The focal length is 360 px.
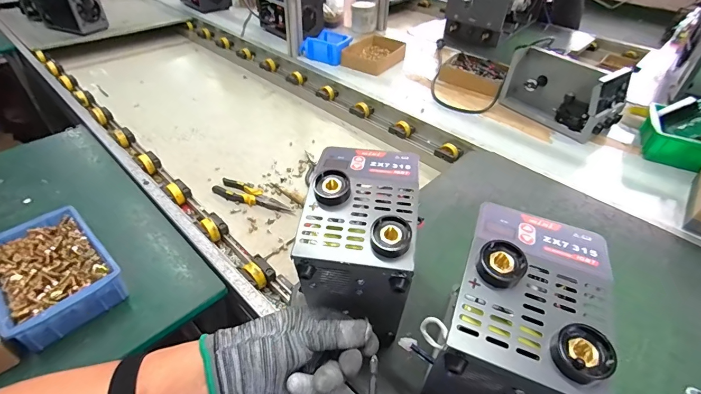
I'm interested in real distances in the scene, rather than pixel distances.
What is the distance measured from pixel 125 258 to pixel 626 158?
109.0cm

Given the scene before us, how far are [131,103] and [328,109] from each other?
61.8cm

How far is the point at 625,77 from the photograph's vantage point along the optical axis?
2.804 feet

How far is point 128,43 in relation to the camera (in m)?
1.44

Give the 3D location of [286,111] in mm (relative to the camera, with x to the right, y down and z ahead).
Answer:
(-196, -264, 1105)

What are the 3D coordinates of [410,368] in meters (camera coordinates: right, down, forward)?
(0.076, 0.218, 0.456)

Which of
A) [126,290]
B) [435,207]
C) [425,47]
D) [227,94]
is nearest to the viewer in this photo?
[126,290]

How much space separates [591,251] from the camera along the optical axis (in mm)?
323

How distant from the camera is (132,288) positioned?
0.54 meters

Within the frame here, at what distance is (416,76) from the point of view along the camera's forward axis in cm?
114.3

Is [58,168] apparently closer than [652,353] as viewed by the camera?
No

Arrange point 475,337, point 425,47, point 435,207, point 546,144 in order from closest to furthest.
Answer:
1. point 475,337
2. point 435,207
3. point 546,144
4. point 425,47

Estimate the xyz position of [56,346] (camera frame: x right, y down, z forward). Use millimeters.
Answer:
(-383, 194, 468)

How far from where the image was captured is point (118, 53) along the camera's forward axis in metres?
1.38

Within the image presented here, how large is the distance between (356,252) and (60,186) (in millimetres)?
676

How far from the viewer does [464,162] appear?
77.0 cm

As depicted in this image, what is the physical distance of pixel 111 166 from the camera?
0.74 m

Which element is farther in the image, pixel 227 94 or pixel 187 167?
pixel 227 94

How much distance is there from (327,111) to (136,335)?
0.78 metres

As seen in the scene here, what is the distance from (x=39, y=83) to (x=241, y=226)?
3.855 feet

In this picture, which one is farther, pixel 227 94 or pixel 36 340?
pixel 227 94

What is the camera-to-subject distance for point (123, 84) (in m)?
1.22

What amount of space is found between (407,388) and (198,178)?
64.3 cm
